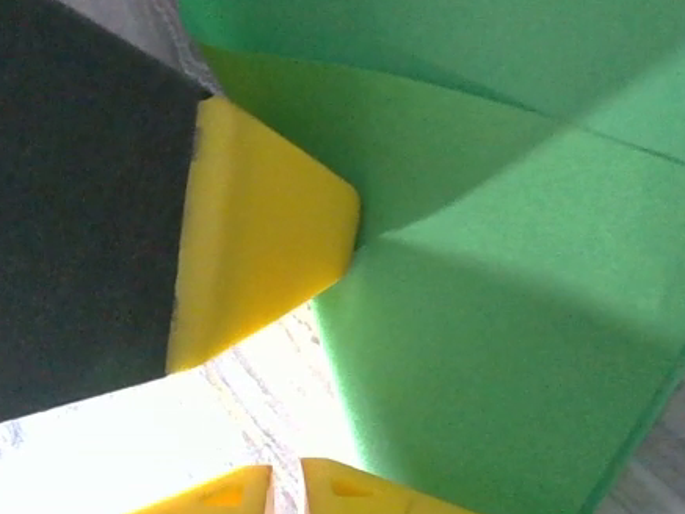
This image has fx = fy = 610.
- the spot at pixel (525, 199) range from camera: 88 mm
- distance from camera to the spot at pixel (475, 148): 90 mm
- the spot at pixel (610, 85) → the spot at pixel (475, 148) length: 19 mm
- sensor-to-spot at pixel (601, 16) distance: 78 mm
